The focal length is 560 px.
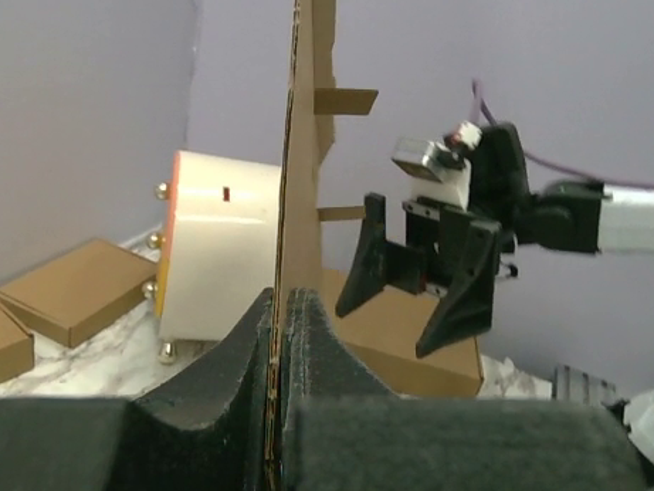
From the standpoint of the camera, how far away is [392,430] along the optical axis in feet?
0.108

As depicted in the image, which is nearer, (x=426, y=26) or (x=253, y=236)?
(x=253, y=236)

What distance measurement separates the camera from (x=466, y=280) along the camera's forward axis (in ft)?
1.532

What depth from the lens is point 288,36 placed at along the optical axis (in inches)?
34.91

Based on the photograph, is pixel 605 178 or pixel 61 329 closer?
pixel 61 329

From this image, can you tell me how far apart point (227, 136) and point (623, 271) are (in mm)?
683

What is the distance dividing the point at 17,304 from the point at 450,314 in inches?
22.27

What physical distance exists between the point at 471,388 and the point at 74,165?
0.639 metres

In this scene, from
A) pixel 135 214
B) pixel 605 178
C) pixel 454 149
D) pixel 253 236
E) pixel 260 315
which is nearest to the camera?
pixel 260 315

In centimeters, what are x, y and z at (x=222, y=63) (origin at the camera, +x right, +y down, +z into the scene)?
(-18.2, -31.5, 95.0)

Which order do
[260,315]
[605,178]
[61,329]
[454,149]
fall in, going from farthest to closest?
1. [605,178]
2. [61,329]
3. [454,149]
4. [260,315]

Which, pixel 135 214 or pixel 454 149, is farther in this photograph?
pixel 135 214

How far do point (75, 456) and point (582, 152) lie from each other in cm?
85.5

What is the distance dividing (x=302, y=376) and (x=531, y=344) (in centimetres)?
91.3

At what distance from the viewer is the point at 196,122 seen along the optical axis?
1.014 meters

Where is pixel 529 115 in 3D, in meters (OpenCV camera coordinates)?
(0.290, -0.186, 0.795)

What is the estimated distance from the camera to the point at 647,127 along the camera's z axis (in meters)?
0.745

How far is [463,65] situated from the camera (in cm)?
80.4

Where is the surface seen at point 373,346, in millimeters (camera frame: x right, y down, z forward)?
(63, 136, 755)

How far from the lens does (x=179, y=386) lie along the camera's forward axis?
0.083 metres

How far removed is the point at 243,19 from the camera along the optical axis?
0.906 m

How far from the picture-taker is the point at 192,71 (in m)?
0.974

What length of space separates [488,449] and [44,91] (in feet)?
2.592
